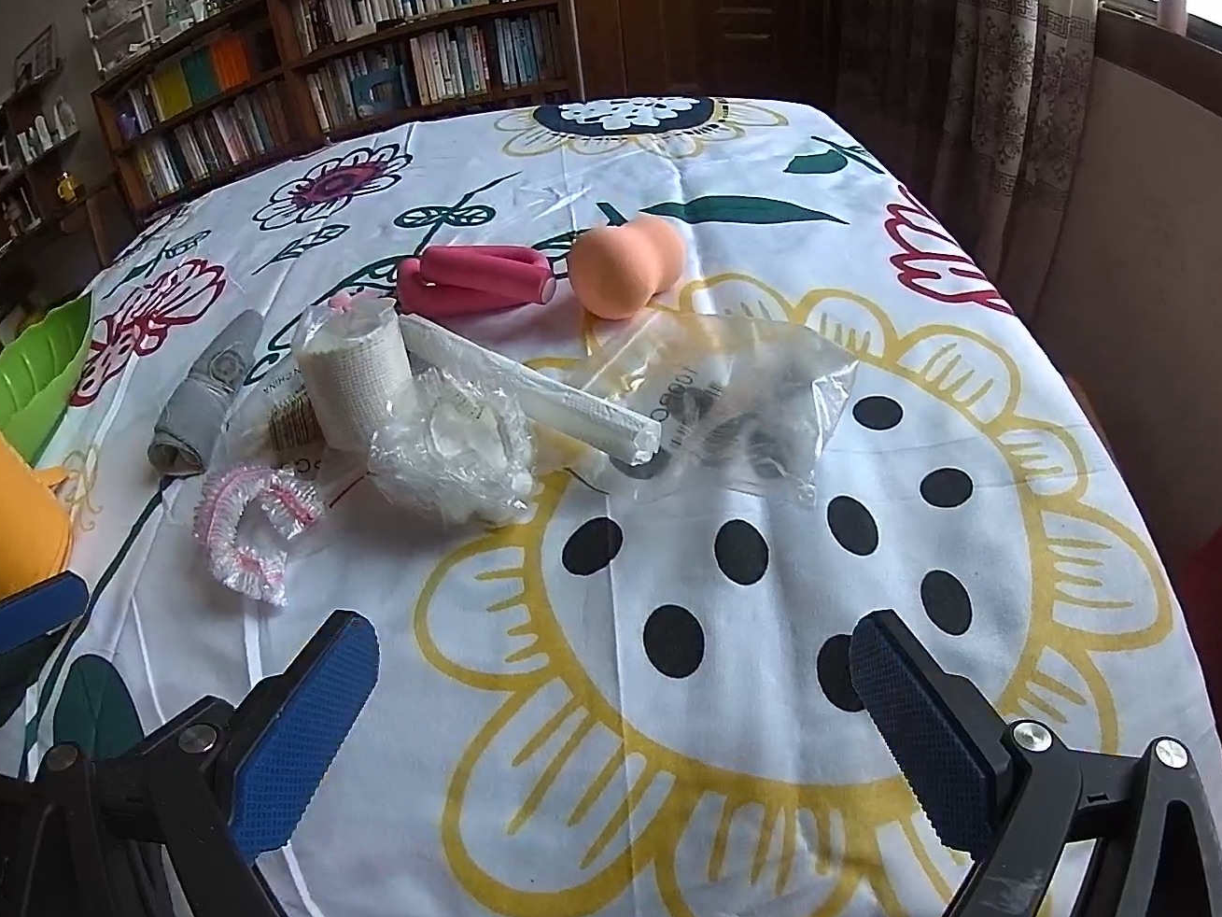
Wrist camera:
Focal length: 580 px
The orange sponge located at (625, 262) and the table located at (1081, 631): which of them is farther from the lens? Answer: the orange sponge
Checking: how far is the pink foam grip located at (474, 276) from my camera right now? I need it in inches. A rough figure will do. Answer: ~9 inches
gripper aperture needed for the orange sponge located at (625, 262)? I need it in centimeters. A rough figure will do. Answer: ~4 centimeters
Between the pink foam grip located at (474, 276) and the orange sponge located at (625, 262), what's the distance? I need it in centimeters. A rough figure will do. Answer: ~7 centimeters
